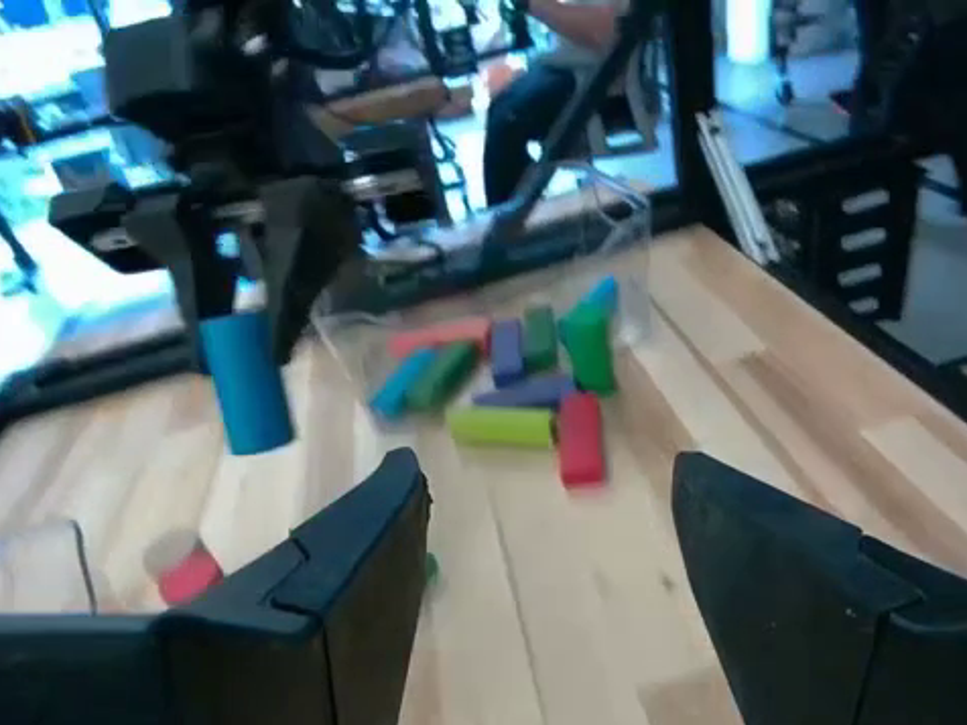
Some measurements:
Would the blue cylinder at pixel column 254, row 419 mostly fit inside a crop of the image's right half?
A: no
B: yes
A
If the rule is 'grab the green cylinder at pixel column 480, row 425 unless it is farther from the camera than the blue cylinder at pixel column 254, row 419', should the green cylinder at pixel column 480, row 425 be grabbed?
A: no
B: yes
A
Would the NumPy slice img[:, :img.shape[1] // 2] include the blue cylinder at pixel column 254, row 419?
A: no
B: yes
B
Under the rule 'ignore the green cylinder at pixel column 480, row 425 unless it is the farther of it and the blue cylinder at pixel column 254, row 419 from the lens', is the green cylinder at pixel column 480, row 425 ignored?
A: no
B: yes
A
